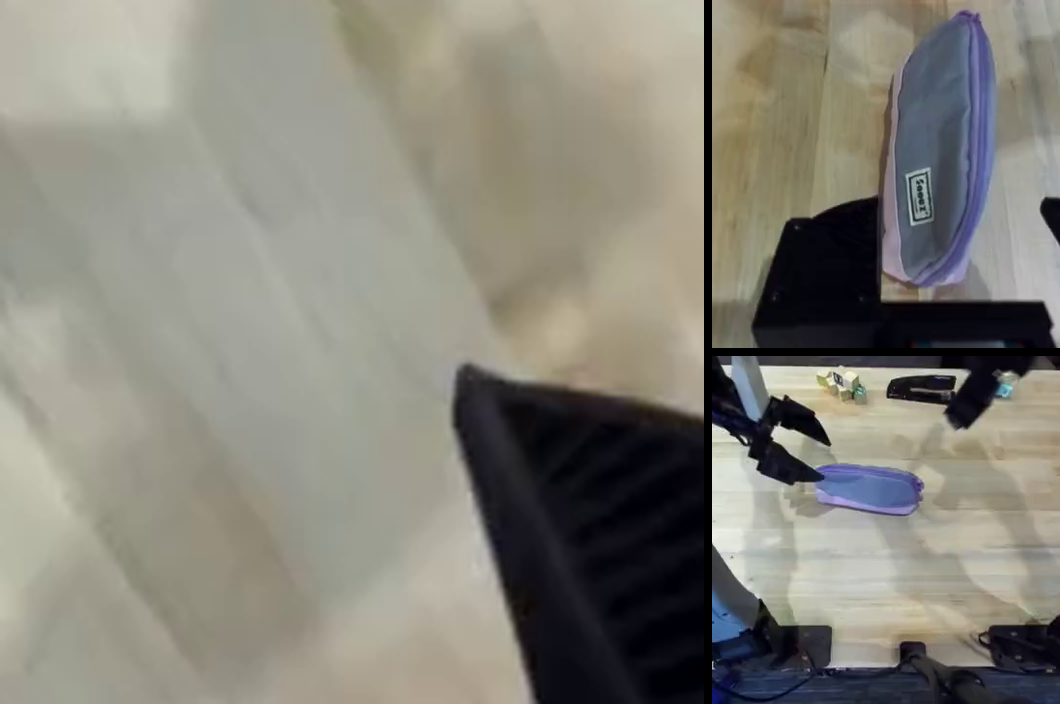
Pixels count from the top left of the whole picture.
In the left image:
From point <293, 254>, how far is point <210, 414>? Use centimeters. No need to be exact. Roughly 6 cm.
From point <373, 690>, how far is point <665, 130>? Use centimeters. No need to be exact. Roughly 20 cm.
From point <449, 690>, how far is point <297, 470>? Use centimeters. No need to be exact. Roughly 10 cm.
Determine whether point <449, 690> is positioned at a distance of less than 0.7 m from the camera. yes
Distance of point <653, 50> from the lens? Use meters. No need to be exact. Looks like 0.42 m.
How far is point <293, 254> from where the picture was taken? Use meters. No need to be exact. 0.43 m or so.
